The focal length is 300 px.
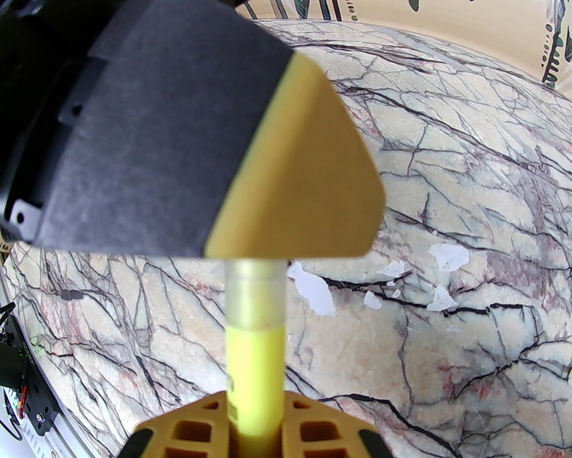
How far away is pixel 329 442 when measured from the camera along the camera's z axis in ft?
0.189

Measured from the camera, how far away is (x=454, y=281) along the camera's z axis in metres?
0.189

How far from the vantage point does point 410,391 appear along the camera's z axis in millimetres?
165

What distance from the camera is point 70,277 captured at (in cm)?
31.8

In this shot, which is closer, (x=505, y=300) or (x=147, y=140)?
(x=147, y=140)

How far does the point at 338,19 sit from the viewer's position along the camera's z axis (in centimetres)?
44.0

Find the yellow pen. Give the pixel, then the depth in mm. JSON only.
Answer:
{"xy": [254, 366], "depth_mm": 62}

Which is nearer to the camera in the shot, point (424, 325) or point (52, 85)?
point (52, 85)

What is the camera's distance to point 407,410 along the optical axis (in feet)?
0.522

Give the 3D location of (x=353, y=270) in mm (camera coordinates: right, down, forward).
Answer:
(73, 30, 222)

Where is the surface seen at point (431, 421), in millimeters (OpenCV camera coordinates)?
(122, 133, 148)

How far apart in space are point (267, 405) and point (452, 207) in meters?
0.233

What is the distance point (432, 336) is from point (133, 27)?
231mm

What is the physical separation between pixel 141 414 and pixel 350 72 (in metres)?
0.447

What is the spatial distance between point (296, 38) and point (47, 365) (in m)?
0.600

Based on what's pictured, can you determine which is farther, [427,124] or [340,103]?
[427,124]

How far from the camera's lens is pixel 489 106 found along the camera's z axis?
0.246m

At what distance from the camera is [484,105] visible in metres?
0.249
